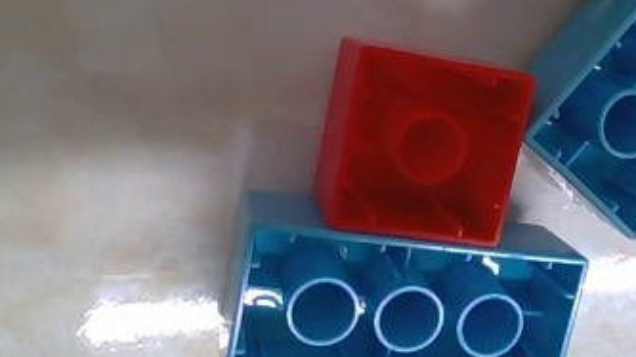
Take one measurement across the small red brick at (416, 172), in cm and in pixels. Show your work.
Actual size ≈ 3.2 cm
Edges: (404, 237), (438, 58)
Size in pixels = √((438 - 404)² + (237 - 58)²) = 182 px
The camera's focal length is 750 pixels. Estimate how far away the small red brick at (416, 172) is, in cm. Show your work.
Distance = focal length · actual size / size in pixels = 750 · 3.2 / 182 = 13.2 cm
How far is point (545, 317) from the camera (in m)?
0.15
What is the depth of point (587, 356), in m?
0.17
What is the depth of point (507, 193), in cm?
13.3
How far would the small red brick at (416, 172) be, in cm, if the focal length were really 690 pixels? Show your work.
Distance = focal length · actual size / size in pixels = 690 · 3.2 / 182 = 12.1 cm
